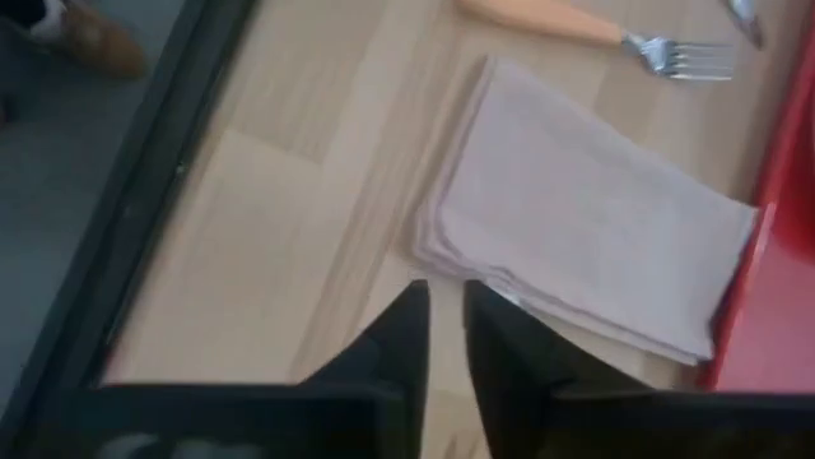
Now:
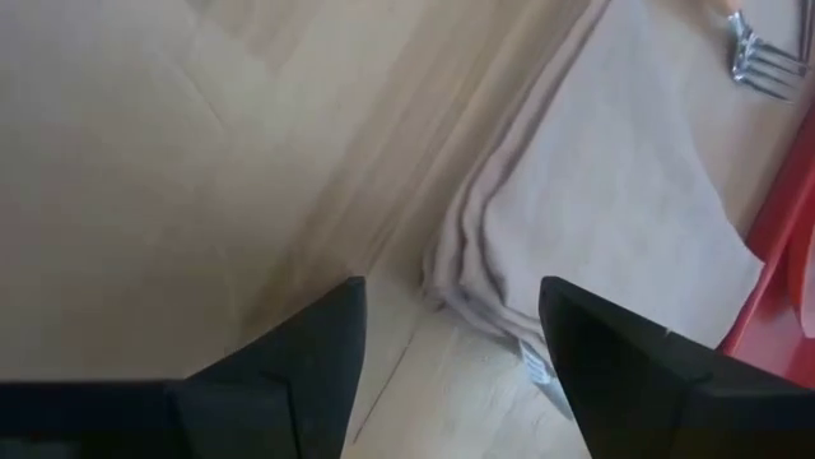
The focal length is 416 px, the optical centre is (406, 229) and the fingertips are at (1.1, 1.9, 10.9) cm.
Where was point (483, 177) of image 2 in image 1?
[434, 192]
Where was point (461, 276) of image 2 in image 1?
[426, 244]
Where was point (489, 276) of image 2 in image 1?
[442, 242]
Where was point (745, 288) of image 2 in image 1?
[739, 234]
